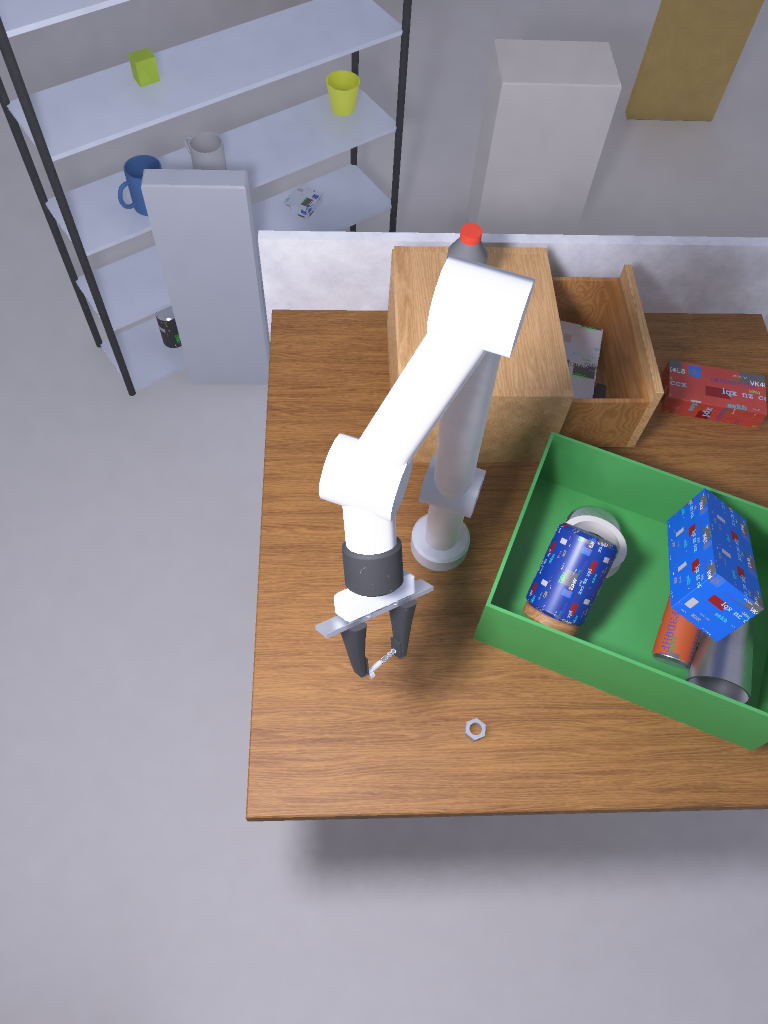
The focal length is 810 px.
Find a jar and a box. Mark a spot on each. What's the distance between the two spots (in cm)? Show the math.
Jar: pixel (569, 579), depth ≈ 105.0 cm
Box: pixel (712, 566), depth ≈ 96.1 cm
Offset across the image ≈ 15.1 cm
Depth offset = 105.0 - 96.1 = 8.9 cm
Distance = √(offset across the image² + depth offset²) = √(15.1² + 8.9²) = 17.5 cm
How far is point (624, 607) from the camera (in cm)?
118.1
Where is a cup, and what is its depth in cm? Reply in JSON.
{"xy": [725, 664], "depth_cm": 104.3}
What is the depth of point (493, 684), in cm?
111.8
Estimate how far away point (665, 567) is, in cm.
121.6
